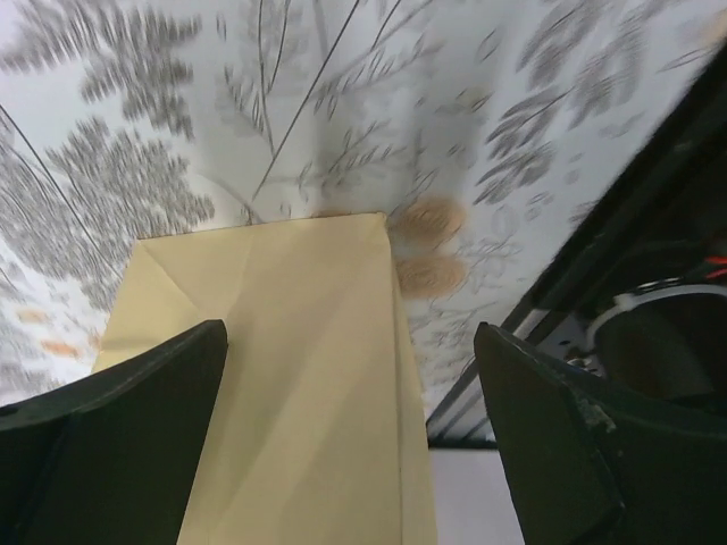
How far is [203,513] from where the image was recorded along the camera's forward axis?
12.0 cm

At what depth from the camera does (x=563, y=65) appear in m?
0.127

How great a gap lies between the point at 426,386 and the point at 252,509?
24.2 cm

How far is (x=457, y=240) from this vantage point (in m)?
0.193

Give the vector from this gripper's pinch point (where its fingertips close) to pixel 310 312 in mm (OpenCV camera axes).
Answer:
(-13, -6, 1)

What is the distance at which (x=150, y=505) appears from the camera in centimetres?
9.6

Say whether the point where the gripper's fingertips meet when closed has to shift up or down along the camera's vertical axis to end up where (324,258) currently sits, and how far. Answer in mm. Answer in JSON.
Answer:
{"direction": "up", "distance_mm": 25}

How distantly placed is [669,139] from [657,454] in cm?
12.9

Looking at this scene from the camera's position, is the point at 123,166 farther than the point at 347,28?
Yes

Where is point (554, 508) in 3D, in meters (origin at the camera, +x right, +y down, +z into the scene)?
(0.041, 0.048, 0.091)

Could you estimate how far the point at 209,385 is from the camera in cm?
13.3

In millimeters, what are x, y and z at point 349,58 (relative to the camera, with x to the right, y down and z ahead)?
(-1, -62, 126)

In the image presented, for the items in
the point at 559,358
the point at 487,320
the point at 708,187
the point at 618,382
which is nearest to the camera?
the point at 708,187

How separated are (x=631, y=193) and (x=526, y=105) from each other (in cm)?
6.5

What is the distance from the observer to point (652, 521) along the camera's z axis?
6.4 centimetres

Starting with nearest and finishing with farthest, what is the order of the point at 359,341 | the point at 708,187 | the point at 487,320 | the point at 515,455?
the point at 515,455
the point at 359,341
the point at 708,187
the point at 487,320

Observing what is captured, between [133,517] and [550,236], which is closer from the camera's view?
[133,517]

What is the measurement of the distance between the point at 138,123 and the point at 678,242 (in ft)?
0.711

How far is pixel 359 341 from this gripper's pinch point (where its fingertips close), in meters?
0.010

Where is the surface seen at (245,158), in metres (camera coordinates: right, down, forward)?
(-0.038, -0.041, 0.156)

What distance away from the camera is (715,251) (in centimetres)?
19.3

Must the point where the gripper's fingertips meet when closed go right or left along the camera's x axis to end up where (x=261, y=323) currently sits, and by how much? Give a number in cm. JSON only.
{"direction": "left", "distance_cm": 3.0}

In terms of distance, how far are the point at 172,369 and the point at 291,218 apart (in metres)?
0.091

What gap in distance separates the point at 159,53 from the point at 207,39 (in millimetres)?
15

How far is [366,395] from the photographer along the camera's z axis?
0.422 feet

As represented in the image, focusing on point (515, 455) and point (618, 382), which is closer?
point (515, 455)

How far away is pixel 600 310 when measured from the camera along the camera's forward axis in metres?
0.219
